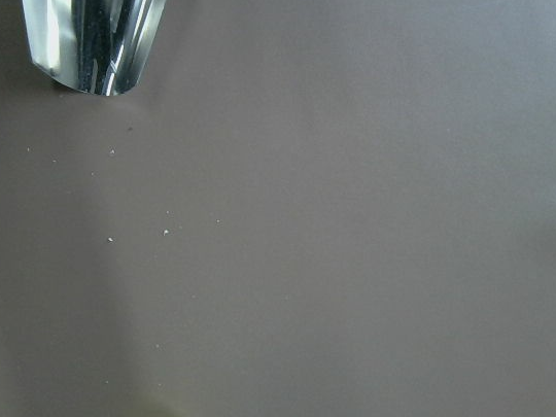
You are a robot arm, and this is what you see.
What's the depth to the point at column 98, row 389?
1: 356 mm
2: 729 mm
3: 510 mm
1: 356 mm

How far away from the viewer does the metal scoop located at column 95, row 20 sit?
1: 79 mm
2: 153 mm
3: 295 mm
3: 295 mm

How far away does the point at column 239, row 396 sit from the point where this was shot?
1: 371 mm
2: 220 mm
3: 624 mm
4: 131 mm
1: 371 mm

Give me the range from the camera to the point at column 371, row 77.
1: 587 mm
2: 341 mm
3: 1012 mm
4: 198 mm
2: 341 mm

I want to know how far the point at column 108, row 190 is from the camera.
1: 332 mm
2: 577 mm
1: 332 mm

Estimate how far from the lens the point at column 484, row 132 is.
1: 187 mm
2: 98 mm
3: 358 mm
3: 358 mm

Range to the point at column 435, row 102?
1: 109 mm
2: 350 mm
3: 195 mm
2: 350 mm

What distance separates the point at column 359, row 222 from the camera?
1: 359 mm
2: 683 mm
1: 359 mm

